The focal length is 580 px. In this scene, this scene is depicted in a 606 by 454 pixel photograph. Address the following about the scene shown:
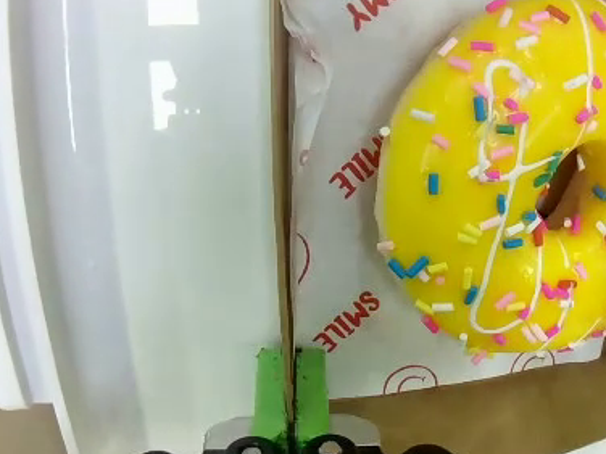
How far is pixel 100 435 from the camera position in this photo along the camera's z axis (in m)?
0.15

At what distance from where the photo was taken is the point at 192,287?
0.488ft

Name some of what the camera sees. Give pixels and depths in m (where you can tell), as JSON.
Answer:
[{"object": "shallow brown cardboard holder", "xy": [506, 424], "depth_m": 0.158}, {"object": "yellow donut", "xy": [547, 193]}]

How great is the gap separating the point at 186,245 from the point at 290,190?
3.0cm

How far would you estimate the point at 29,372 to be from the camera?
0.13 meters

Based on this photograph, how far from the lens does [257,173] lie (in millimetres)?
141

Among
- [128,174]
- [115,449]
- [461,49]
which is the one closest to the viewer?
[461,49]

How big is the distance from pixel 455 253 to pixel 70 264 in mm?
93

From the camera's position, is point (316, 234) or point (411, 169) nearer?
point (411, 169)

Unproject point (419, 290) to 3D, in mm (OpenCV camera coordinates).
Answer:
(27, 15, 132)

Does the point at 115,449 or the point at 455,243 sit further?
the point at 115,449

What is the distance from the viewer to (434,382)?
16.6cm

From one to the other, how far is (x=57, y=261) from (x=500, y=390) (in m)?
0.13

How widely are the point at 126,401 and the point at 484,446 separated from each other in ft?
0.34

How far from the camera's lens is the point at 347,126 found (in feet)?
0.44

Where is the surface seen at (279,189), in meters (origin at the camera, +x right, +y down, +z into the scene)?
(-0.005, -0.008, 0.131)

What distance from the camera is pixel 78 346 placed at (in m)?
0.14

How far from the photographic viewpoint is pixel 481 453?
151 millimetres
